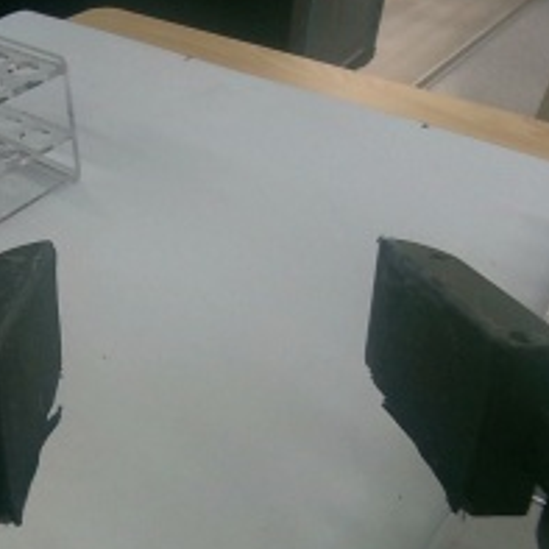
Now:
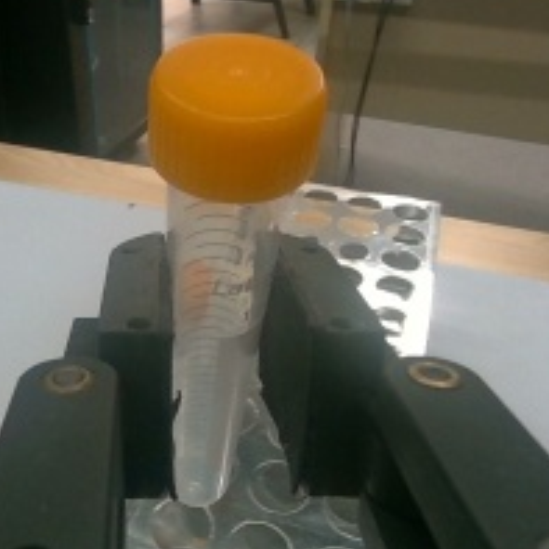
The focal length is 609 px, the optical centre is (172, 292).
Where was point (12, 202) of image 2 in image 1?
[285, 104]
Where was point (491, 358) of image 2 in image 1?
out of view
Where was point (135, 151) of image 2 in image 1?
hidden
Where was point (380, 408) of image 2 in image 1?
on the gripper
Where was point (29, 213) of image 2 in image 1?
[305, 118]
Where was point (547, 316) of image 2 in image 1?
out of view
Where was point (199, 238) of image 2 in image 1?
moved
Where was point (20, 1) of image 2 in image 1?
out of view
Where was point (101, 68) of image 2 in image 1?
out of view
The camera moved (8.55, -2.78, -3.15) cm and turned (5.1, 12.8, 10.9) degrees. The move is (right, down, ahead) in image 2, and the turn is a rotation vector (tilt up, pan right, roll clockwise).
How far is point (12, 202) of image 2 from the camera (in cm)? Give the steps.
In image 1: (285, 104)
Lens distortion: small
Without the rotation = (285, 104) rotated by (-5.1, -12.8, -10.9) degrees = (116, 159)
Disparity in x = 116 - 12 = 104 px
Pixels from centre = 116 - 172 = -56 px
Depth = (focal length * move right - pixels from centre * move ahead) / disparity = (609 * 8.55 - (-56) * (-3.15)) / 104 = (5206.95 - 176.4) / 104 = 5030.55 / 104 = 48.4 cm
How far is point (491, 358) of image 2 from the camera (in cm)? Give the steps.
In image 1: out of view, so can't triangulate
Depth by eye ~ 33.9 cm
